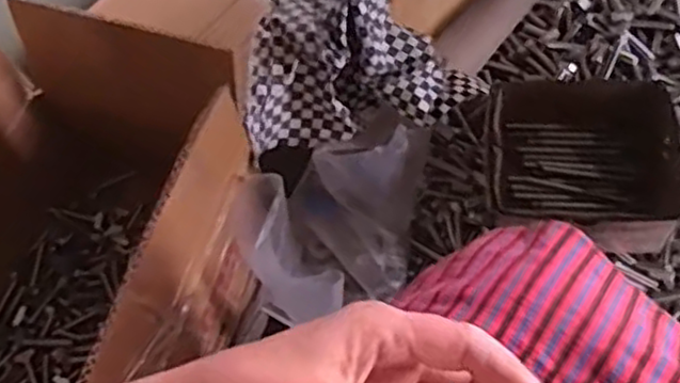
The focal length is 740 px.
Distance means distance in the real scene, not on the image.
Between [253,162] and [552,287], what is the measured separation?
0.356m

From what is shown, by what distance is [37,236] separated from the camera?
0.774 meters

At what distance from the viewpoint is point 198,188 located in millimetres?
565

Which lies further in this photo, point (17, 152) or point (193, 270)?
point (17, 152)

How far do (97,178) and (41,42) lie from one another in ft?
0.650

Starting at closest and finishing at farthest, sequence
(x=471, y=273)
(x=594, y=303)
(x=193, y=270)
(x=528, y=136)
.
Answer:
(x=594, y=303) → (x=471, y=273) → (x=193, y=270) → (x=528, y=136)

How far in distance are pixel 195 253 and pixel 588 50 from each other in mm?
453

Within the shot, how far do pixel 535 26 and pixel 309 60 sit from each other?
295mm

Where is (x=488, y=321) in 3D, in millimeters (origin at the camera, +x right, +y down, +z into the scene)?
(72, 63, 359)

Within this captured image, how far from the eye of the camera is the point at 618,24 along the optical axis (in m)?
0.757

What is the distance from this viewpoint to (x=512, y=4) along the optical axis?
0.796m

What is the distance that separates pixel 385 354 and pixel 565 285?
0.128 metres

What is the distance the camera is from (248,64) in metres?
0.654

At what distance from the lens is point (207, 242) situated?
614 millimetres

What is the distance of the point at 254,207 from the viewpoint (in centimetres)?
66.5

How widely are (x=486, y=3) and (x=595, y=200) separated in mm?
269

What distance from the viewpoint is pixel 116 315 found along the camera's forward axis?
1.619 feet

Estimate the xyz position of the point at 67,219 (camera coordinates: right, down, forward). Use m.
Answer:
(-0.286, 0.029, 0.791)

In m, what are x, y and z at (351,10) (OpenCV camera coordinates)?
(0.010, -0.158, 0.637)

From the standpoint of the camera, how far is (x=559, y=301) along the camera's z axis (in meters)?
0.361

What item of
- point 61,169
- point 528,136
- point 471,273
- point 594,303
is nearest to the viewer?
point 594,303

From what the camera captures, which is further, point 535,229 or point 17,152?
point 17,152

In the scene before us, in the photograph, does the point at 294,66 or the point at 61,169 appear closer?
the point at 294,66
